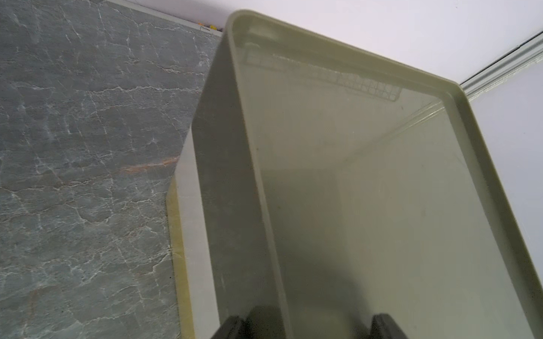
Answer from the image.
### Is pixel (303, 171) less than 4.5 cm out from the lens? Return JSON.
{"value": false}

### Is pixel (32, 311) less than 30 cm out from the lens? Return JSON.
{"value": true}

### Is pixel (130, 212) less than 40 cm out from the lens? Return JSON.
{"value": true}

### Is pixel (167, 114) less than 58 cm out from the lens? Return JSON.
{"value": true}

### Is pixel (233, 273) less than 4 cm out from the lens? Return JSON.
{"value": false}

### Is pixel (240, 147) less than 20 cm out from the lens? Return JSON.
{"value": true}

